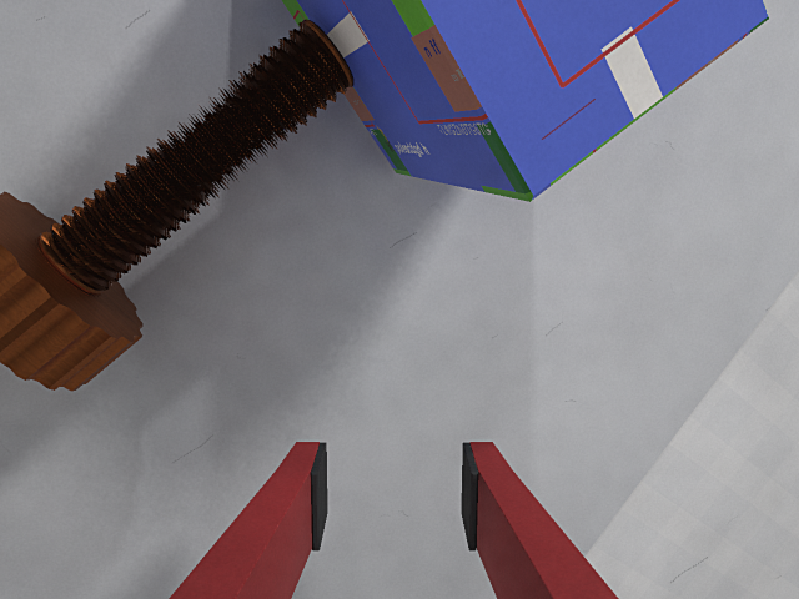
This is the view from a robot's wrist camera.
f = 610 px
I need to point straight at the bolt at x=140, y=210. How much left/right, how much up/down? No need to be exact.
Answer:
Left: 2 inches; up: 3 inches.
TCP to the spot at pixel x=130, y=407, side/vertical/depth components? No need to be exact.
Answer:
Left: 3 inches; up: 0 inches; forward: 1 inch.
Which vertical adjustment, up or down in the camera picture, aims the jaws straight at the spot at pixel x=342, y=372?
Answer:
Up.
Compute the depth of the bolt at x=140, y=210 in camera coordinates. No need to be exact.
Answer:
6 inches.
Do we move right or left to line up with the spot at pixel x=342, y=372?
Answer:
Left.
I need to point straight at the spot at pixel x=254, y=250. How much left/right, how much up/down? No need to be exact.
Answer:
Left: 2 inches; up: 2 inches.
